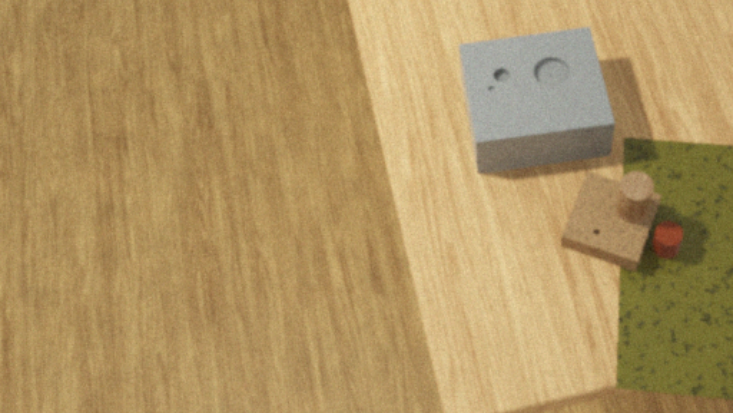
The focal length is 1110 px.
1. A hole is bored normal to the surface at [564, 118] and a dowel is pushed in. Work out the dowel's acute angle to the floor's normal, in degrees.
Around 0°.
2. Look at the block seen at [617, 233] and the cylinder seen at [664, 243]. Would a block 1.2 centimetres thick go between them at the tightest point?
No.
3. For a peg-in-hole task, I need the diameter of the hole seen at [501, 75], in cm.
Around 1.8 centimetres.
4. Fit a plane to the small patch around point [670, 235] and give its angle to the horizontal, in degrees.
Around 1°.
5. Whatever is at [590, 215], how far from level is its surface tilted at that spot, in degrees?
Around 0°.
